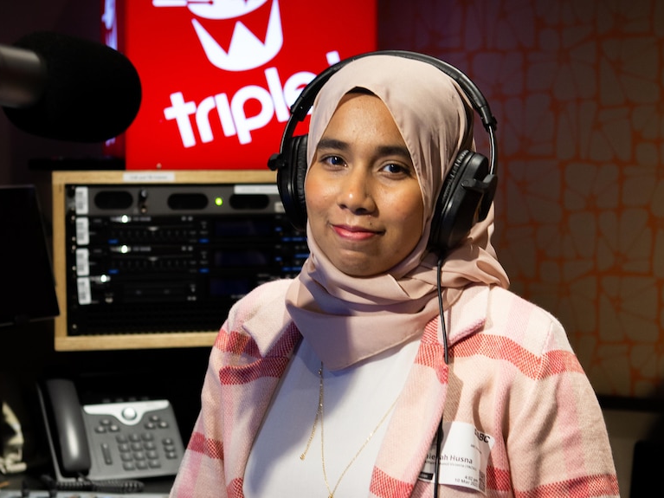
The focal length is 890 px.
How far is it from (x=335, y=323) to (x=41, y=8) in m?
1.47

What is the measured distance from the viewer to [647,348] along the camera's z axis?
8.22ft

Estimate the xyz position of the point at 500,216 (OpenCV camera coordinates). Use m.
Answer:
(0.49, -0.09, 2.57)

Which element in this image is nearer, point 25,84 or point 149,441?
point 25,84

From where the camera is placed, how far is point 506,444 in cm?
116

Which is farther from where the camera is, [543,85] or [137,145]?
[543,85]

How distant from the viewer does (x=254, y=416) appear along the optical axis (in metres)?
1.30

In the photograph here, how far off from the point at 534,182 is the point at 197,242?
41.4 inches

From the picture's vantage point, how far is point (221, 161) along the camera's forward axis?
1980 mm

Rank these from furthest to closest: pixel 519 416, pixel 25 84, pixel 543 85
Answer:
1. pixel 543 85
2. pixel 519 416
3. pixel 25 84

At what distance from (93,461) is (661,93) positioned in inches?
68.8

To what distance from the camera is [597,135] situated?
2485 millimetres

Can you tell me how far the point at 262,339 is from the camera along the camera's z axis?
135cm

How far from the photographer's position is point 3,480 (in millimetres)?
1948

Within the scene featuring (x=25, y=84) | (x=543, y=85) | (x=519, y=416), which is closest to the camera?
(x=25, y=84)

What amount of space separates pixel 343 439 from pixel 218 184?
2.92ft

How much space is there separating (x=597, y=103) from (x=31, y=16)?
1534mm

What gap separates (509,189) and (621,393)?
26.3 inches

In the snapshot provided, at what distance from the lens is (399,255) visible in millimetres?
1230

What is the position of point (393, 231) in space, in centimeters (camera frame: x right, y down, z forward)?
(8, -2, 121)

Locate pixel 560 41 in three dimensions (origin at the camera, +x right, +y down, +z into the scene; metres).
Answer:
(0.64, -0.58, 2.48)

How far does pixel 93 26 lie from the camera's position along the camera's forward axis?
2344 mm

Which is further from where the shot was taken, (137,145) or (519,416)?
(137,145)
